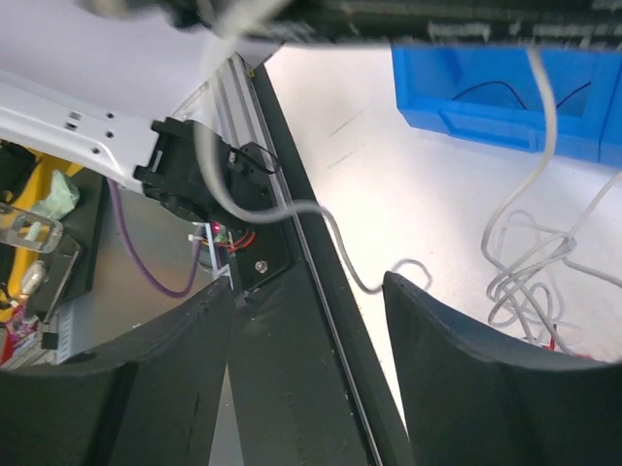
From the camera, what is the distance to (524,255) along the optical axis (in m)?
0.278

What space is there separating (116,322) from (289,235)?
0.332m

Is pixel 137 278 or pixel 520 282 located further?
pixel 137 278

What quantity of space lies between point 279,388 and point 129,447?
315 mm

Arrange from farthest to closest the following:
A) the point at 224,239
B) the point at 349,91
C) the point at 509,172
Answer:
1. the point at 224,239
2. the point at 349,91
3. the point at 509,172

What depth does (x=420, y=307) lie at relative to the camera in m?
0.106

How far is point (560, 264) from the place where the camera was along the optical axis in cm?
26.9

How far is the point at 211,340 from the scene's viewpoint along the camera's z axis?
11.5 cm

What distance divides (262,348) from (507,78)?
1.127ft

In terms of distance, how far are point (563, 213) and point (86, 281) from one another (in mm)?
673

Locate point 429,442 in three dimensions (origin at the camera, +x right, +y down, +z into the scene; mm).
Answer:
(30, 52, 96)

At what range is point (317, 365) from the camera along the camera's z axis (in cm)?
35.0

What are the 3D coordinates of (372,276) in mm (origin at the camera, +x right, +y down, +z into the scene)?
(56, 35, 352)

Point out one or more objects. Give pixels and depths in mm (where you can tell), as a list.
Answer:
- black base rail (293, 292): 392 mm
- black cable (501, 83)

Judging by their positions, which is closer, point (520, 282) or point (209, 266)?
point (520, 282)

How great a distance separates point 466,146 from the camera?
0.339 metres

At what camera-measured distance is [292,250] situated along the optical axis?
40.8cm

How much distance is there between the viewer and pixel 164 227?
22.85 inches
